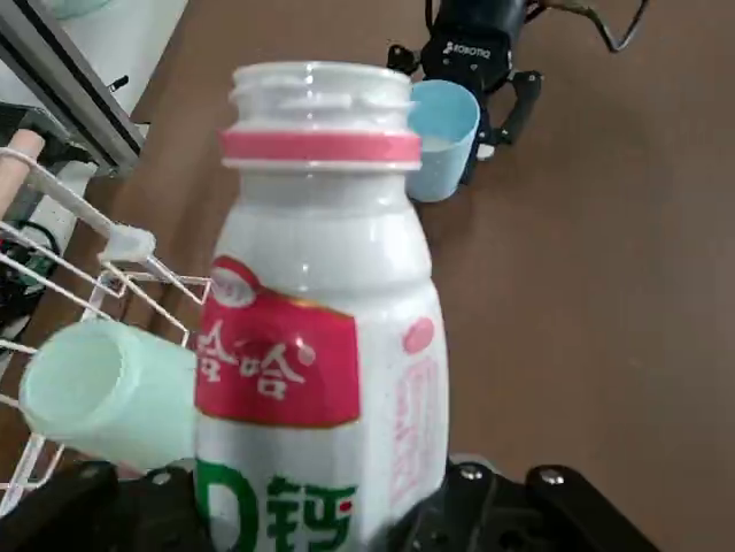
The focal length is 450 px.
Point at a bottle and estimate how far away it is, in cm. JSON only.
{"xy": [323, 335], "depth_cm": 7.9}
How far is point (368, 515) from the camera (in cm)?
8.7
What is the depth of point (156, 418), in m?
0.22
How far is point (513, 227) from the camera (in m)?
0.40
